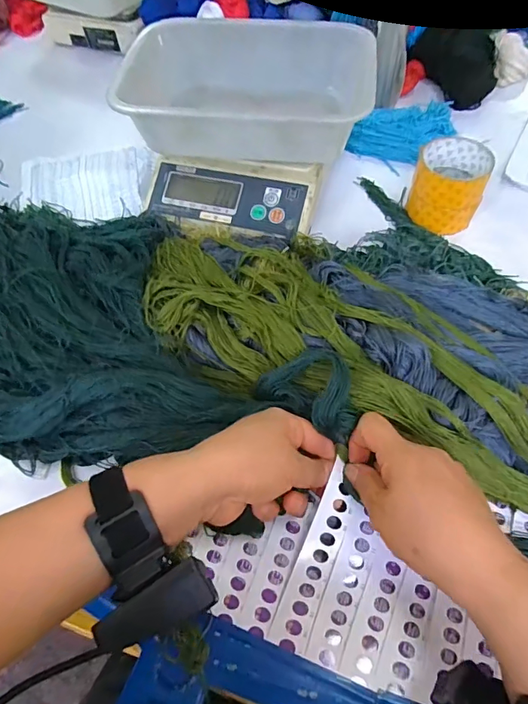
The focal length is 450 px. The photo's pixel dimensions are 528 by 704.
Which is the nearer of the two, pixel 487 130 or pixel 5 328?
pixel 5 328

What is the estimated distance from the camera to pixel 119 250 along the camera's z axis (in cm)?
44.8

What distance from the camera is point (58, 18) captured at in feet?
2.605

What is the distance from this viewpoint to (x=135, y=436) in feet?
1.213

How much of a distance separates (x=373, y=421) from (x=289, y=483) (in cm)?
7.7

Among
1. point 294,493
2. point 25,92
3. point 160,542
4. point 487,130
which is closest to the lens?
point 160,542

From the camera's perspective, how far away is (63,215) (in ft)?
1.886

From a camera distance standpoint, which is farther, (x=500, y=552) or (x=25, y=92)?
(x=25, y=92)

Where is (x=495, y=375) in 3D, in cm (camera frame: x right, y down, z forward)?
(19.4, 1.9, 37.5)

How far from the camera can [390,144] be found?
0.614 meters

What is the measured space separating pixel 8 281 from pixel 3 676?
0.835m

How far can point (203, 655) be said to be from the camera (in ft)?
1.016

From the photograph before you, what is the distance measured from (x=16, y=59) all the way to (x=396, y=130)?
27.42 inches

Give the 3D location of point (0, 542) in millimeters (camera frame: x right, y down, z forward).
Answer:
(-141, 102, 238)

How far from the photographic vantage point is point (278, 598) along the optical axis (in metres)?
0.341

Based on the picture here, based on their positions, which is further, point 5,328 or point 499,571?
point 5,328

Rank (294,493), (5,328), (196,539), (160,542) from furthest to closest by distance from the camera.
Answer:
(5,328) > (196,539) > (294,493) > (160,542)

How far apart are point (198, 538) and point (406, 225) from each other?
426mm

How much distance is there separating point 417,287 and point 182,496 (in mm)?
300

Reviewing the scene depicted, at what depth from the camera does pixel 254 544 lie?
362mm

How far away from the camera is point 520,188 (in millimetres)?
588

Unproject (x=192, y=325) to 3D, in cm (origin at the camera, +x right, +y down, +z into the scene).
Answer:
(-6.6, -2.4, 40.6)

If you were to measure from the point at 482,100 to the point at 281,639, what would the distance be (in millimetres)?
765
